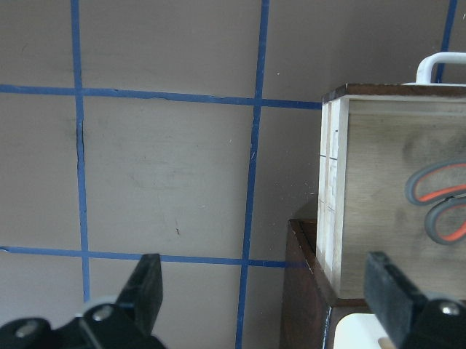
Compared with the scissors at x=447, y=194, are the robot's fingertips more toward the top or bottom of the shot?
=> Bottom.
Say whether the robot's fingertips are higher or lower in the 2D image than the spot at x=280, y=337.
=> Higher.
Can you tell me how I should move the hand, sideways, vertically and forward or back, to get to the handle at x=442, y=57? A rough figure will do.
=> Right by 173 mm / up by 111 mm / forward by 185 mm.
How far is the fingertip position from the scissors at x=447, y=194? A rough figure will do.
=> 295 mm.
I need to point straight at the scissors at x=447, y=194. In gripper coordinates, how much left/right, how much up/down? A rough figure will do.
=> Right by 208 mm / down by 26 mm.
